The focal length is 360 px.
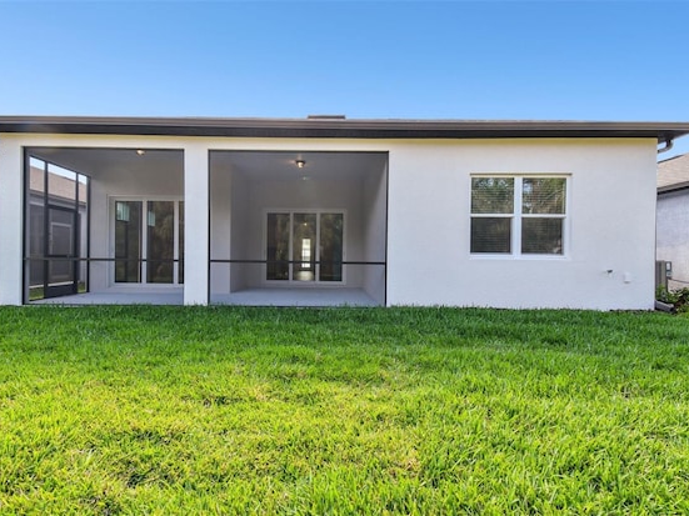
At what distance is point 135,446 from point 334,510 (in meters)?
1.18

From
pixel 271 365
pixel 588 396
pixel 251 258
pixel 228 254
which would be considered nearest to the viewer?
pixel 588 396

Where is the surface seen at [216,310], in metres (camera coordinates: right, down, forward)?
(-1.99, 0.82, 5.52)

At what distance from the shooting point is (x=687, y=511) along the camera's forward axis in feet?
5.16

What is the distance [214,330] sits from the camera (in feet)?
14.1

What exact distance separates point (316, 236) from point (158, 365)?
24.2ft

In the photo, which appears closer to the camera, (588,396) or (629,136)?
(588,396)

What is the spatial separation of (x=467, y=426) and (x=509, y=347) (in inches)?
74.3

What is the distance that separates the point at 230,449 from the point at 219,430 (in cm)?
22

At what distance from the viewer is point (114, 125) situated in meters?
5.65

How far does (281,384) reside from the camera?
278cm

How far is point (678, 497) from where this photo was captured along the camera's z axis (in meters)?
1.64

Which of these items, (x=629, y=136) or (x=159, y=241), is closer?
(x=629, y=136)

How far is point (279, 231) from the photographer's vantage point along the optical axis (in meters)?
10.3

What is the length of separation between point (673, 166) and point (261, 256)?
42.5 feet

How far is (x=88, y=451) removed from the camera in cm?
189

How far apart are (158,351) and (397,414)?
2.47 metres

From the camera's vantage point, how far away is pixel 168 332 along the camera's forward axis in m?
4.15

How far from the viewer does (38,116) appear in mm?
5540

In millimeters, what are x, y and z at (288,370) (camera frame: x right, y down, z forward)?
(-480, 955, 3017)

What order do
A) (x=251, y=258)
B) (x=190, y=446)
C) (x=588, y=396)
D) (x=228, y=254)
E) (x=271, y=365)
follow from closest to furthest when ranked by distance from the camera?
(x=190, y=446), (x=588, y=396), (x=271, y=365), (x=228, y=254), (x=251, y=258)

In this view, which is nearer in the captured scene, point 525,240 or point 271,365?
point 271,365

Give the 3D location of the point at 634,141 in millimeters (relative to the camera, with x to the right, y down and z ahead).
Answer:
(4865, -1953, 6100)
